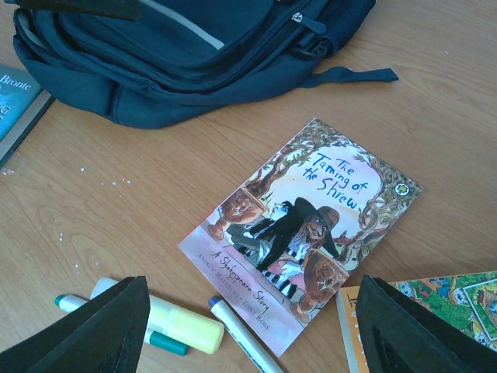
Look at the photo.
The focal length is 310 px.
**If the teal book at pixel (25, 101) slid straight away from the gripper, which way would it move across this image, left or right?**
left

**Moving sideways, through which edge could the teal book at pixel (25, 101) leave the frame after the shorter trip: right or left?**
left

